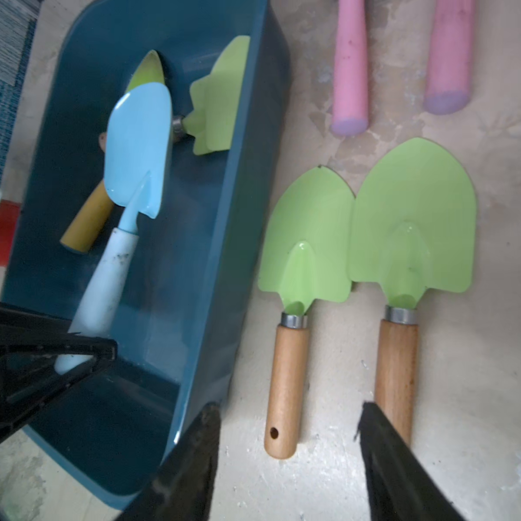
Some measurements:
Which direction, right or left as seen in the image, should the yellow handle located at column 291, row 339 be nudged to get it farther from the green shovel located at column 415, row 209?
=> left
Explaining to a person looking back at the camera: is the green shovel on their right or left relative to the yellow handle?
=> left
